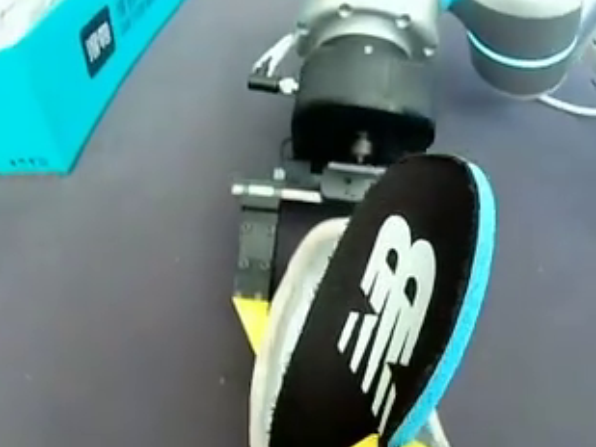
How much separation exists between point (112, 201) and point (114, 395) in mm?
156

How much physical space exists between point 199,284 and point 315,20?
188 mm

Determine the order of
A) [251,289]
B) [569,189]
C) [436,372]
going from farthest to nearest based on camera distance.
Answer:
[569,189] > [251,289] > [436,372]

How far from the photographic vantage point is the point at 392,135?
18.1 centimetres

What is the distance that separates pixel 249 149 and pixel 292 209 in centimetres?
7.5

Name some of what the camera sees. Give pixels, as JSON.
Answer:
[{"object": "shoe", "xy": [274, 367]}, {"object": "insole", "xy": [380, 301]}]

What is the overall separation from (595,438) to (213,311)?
302mm

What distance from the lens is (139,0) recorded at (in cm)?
38.8

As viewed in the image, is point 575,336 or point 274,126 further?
point 274,126

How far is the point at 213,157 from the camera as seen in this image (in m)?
0.346

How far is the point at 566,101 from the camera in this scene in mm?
457

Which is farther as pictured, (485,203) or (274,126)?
(274,126)

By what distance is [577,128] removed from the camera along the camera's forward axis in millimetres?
425

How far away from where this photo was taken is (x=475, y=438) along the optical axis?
8.76 inches

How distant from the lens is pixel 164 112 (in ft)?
1.238

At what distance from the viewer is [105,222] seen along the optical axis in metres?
0.305

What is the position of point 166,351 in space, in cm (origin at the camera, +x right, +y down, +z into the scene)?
(-9.0, 8.0, 25.1)

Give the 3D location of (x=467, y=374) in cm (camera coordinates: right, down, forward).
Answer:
(11.5, 10.4, 24.8)
